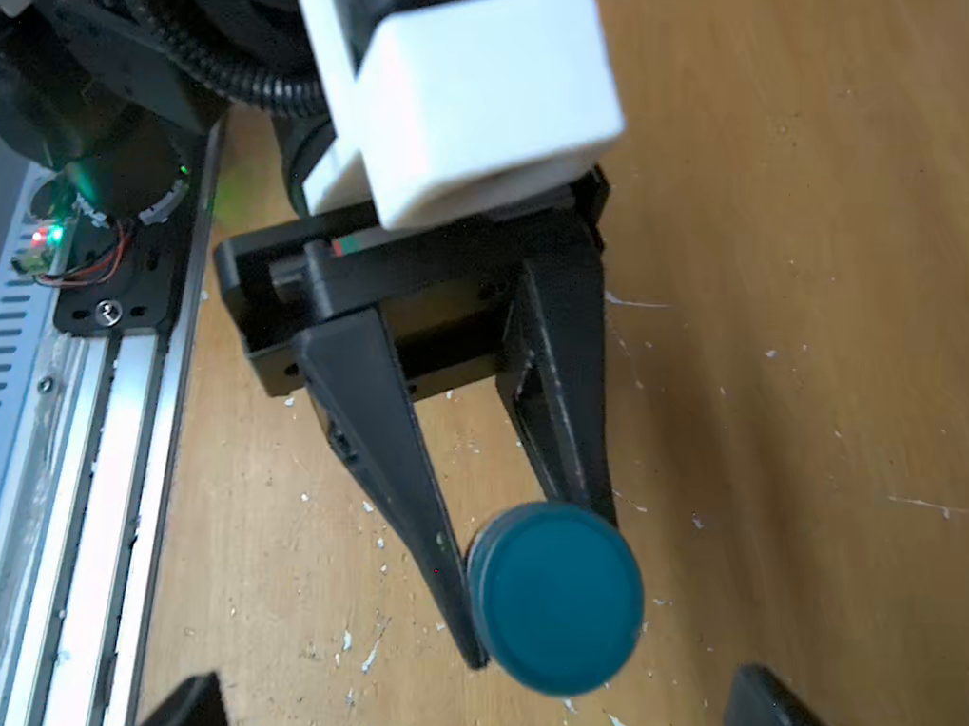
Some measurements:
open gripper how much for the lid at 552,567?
Approximately 3.3 cm.
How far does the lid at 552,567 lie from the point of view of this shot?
Approximately 12.3 cm.
